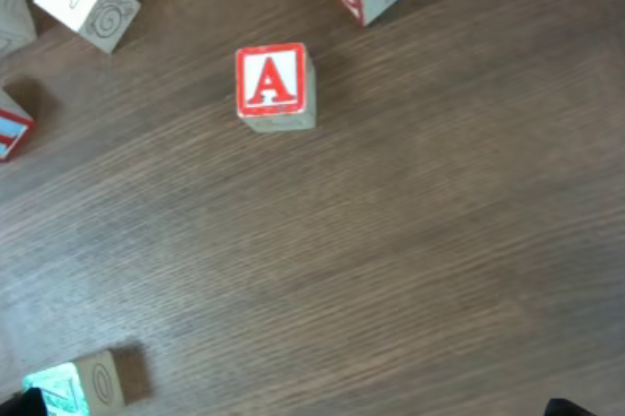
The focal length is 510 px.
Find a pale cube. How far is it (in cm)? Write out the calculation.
Pixel: (274, 68)
Edges: (276, 44), (276, 131)
Span in the image = 131 - 44 = 87 px
Physical span ~ 3.7 cm
Distance from the camera = focal length * physical span / span in the image = 510 * 3.7 / 87 = 21.7 cm
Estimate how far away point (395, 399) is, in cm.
23.0
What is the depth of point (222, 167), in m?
0.249
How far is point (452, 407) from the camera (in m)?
0.225
